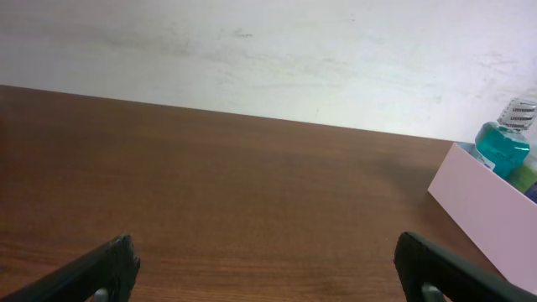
How far is the green mouthwash bottle at (x=500, y=151) from my fingertips, in meters? Reply in plain English.
The Euclidean distance from the gripper fingertips to the green mouthwash bottle at (x=500, y=151) is 0.393 m.

